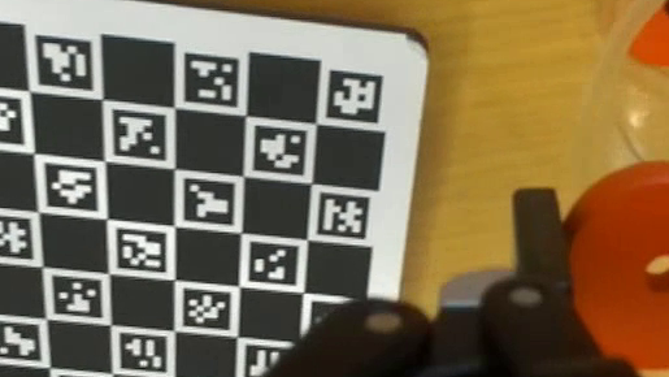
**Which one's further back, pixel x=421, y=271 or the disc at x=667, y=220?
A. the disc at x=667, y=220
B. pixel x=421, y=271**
B

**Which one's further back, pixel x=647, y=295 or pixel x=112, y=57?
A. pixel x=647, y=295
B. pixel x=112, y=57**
B

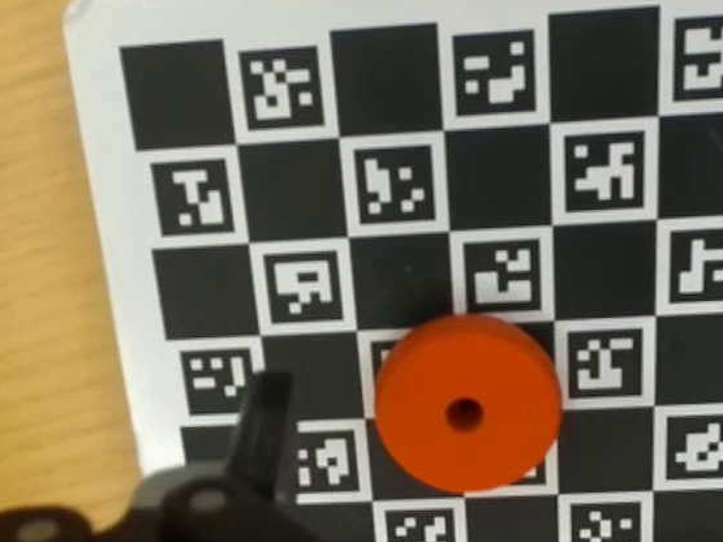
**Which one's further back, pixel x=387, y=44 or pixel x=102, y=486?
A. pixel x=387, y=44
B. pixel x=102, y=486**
B

